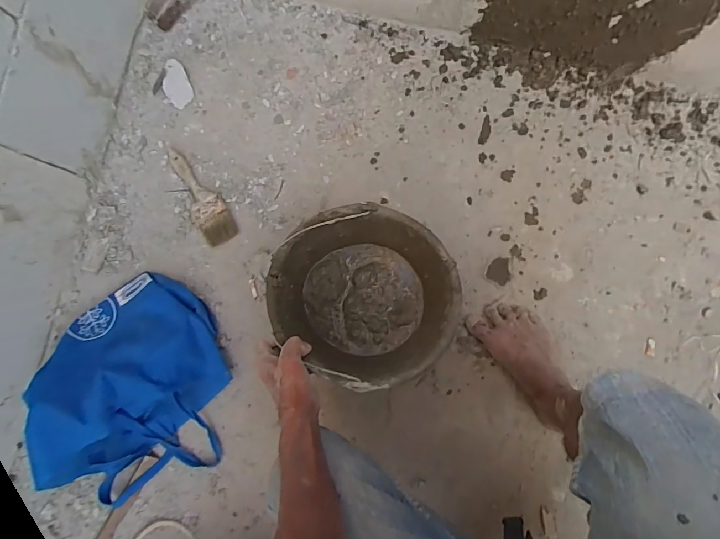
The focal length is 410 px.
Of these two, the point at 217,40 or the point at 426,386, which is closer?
the point at 426,386

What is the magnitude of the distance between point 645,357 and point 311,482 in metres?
0.579

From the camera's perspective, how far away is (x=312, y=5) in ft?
2.502

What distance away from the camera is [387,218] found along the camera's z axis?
58.8 centimetres

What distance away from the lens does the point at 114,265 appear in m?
0.760

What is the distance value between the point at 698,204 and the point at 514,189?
30.6 centimetres

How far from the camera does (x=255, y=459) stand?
2.358 feet

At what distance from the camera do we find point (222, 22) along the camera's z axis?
31.44 inches

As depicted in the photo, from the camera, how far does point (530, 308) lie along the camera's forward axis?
697 millimetres

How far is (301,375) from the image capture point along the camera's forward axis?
49.5cm

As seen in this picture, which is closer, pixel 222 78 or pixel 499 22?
pixel 499 22

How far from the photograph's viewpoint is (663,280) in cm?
68.6

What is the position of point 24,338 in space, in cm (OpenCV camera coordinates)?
(-58.4, 12.1, 70.8)

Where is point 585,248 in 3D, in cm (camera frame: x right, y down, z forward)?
(39.0, -3.7, 70.2)

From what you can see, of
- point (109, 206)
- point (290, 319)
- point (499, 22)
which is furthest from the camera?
point (109, 206)

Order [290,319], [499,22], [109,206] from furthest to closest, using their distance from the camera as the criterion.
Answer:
1. [109,206]
2. [499,22]
3. [290,319]

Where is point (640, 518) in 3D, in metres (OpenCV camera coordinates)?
(0.174, 0.155, 0.252)

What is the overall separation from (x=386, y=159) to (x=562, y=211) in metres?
0.325

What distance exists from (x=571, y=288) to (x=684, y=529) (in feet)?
1.669

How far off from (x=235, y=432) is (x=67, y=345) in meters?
0.333

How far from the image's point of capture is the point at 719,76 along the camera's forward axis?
0.662 meters

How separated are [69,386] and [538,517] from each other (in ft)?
2.641

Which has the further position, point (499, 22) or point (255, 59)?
point (255, 59)
